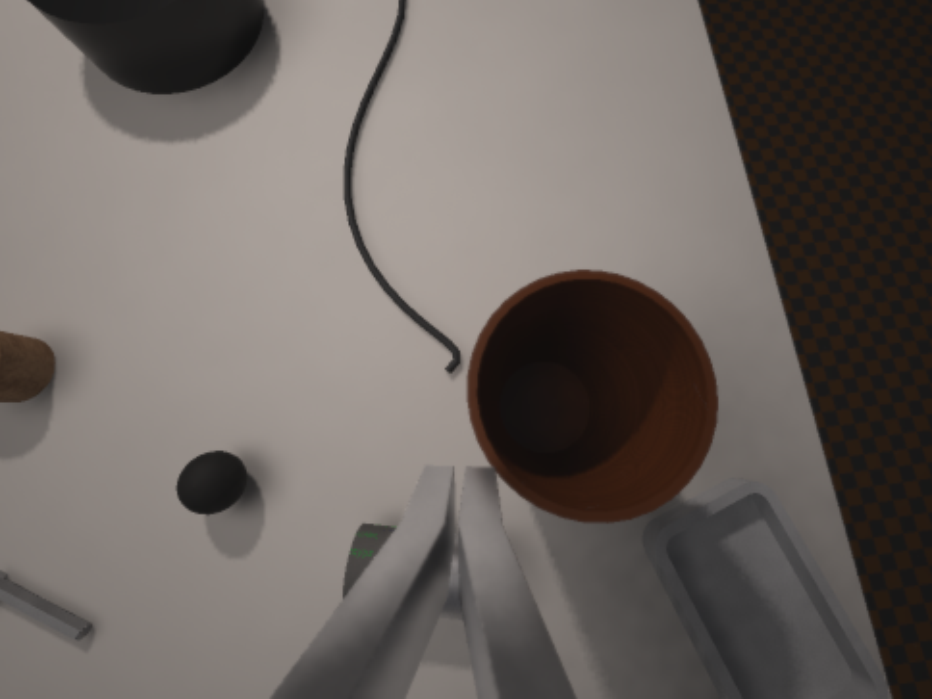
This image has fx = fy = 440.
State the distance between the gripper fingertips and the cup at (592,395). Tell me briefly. Straight-line range from the fingertips to the cup at (592,395): 12.0cm.
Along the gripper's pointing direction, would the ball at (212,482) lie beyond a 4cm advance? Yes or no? yes
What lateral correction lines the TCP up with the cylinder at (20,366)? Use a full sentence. Relative to the jaws, the side-to-side position of the cylinder at (20,366) is 22.2cm to the left.
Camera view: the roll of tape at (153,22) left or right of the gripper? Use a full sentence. Compared with the jaws, the roll of tape at (153,22) is off to the left.
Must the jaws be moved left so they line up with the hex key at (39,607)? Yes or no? yes
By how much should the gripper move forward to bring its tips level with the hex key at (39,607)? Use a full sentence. Along the gripper's pointing direction, the hex key at (39,607) lies ahead of the fingertips by 4.4cm.
